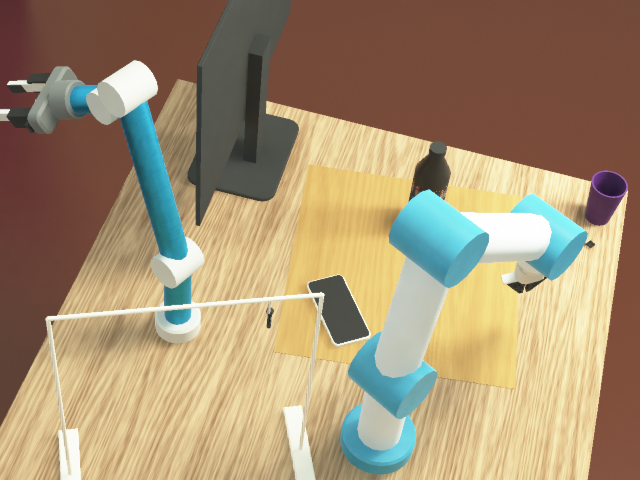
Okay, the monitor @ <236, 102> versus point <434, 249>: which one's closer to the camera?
point <434, 249>
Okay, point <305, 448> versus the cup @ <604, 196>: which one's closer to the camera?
point <305, 448>
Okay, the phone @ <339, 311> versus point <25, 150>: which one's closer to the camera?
the phone @ <339, 311>
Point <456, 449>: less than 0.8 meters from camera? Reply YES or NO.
NO
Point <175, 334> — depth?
~2.05 meters
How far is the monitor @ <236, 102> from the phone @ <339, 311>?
~0.40 meters
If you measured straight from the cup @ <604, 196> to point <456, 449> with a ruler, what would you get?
~0.58 meters
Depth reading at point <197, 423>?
~1.98 meters
